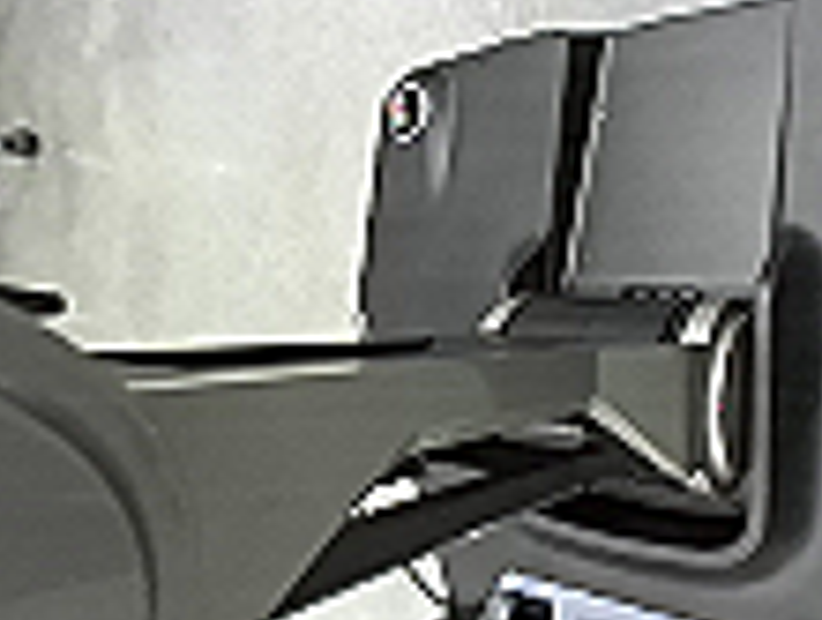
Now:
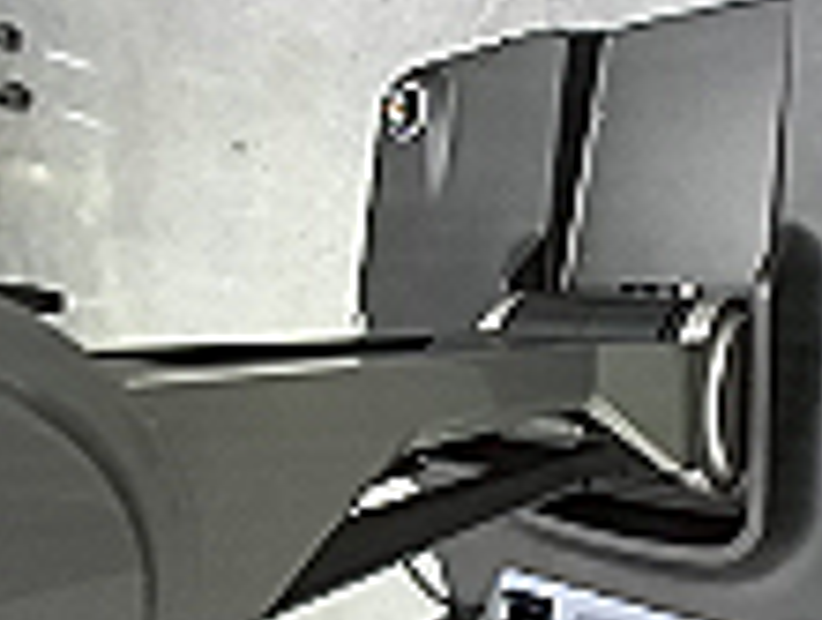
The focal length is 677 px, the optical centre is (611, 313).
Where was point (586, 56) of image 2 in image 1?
[586, 59]
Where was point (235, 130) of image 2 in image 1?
[237, 135]
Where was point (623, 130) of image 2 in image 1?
[624, 132]
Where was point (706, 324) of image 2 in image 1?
[706, 328]
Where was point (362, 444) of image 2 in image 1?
[364, 445]
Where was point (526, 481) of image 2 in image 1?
[532, 482]
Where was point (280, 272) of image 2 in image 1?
[281, 275]
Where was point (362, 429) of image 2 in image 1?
[361, 431]
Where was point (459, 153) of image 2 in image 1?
[459, 155]
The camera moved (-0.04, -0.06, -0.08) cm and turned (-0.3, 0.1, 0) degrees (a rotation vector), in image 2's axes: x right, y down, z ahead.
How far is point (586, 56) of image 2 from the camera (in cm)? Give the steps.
Same point in image 1: (586, 59)
Lens distortion: small
Corrected for the turn = (586, 59) rotated by (0.3, -0.1, 0) degrees = (585, 55)
Shift in x = 585 - 586 = -1 px, too small to triangulate
Estimated depth ≈ 59.3 cm
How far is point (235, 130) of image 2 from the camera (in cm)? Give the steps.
Same point in image 1: (237, 135)
Lens distortion: small
Corrected for the turn = (237, 135) rotated by (0.3, -0.1, 0) degrees = (235, 131)
Shift in y = 131 - 130 = 1 px, too small to triangulate
Estimated depth ≈ 124.4 cm
